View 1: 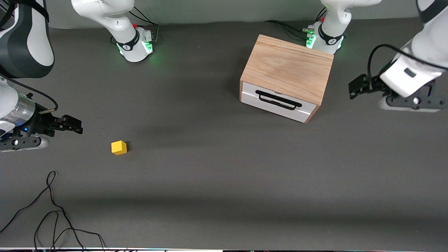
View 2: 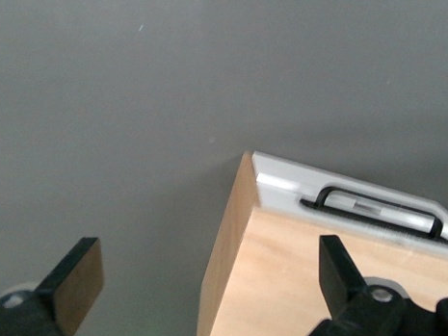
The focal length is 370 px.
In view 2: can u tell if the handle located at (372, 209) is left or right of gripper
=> right
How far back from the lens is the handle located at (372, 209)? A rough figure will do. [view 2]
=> about 0.47 metres
